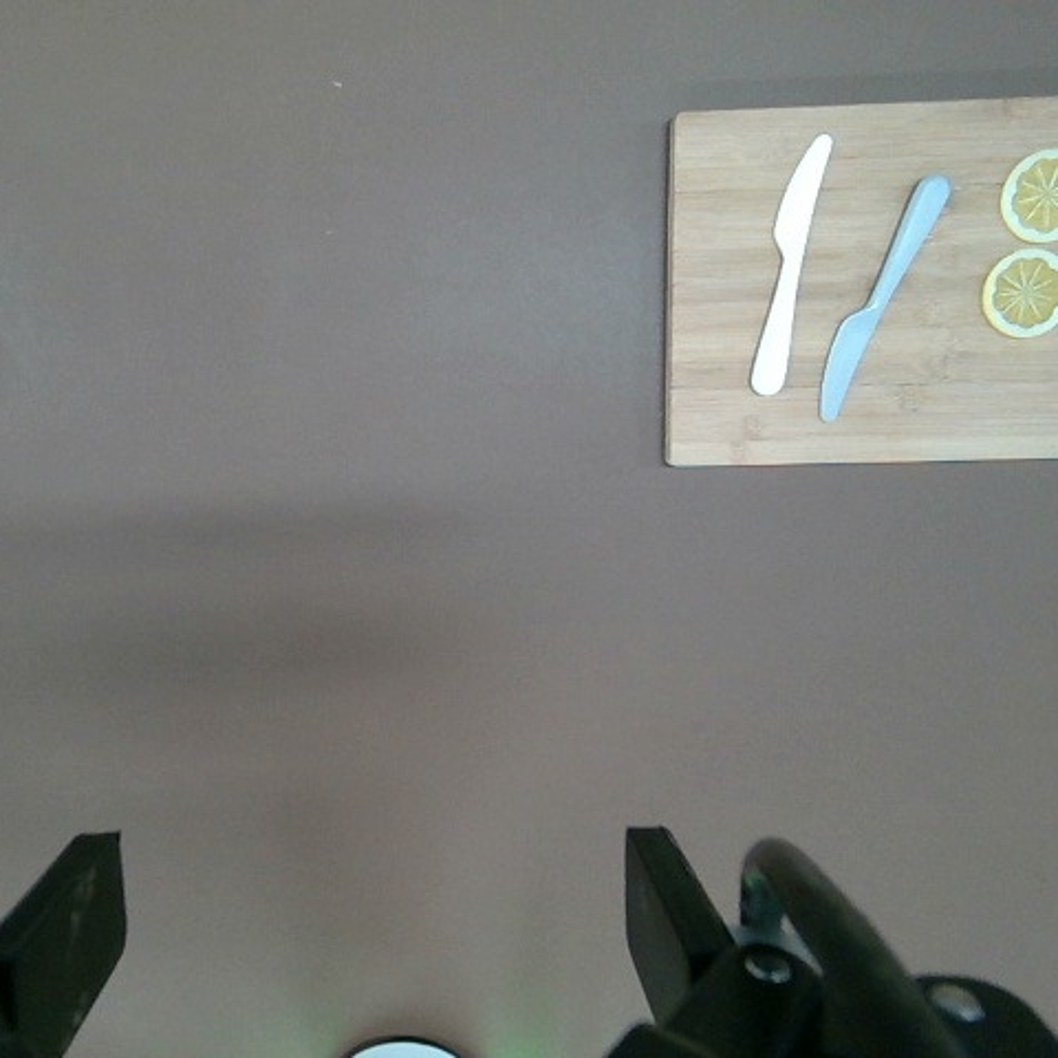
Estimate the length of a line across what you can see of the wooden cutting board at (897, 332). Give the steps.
Real size: about 24.1 cm
Edges: (893, 103), (900, 460)
Size in pixels = sqrt((900 - 893)^2 + (460 - 103)^2) = 357 px
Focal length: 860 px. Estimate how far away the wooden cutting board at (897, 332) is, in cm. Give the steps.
Depth = focal length * real size / size in pixels = 860 * 24.1 / 357 = 58.1 cm
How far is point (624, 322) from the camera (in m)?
0.61
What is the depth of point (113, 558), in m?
0.65
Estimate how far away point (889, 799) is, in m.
0.66
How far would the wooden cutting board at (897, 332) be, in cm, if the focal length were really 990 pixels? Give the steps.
Depth = focal length * real size / size in pixels = 990 * 24.1 / 357 = 66.8 cm
